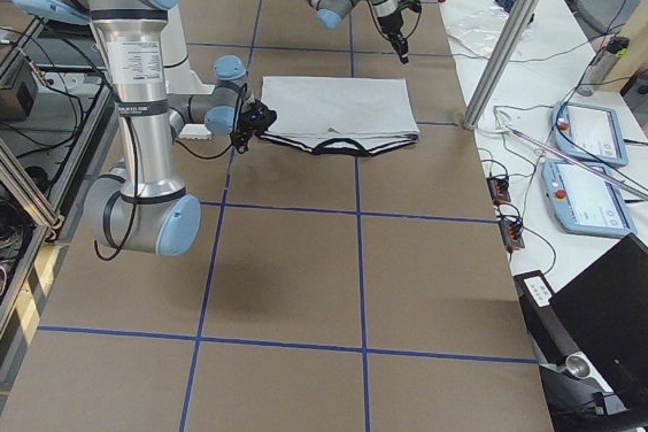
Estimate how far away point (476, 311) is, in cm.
106.2
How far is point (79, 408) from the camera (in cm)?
93.4
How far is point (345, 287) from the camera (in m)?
1.102
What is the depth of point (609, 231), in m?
1.296
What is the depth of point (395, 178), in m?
1.317
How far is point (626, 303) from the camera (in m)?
0.821
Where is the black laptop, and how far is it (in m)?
(589, 339), 0.937 m
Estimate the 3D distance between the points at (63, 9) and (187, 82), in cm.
70.9
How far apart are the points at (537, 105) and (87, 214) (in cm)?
169.5
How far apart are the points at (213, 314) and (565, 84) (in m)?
1.708
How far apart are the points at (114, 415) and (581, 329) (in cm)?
105.0
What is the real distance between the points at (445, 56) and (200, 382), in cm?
149.8
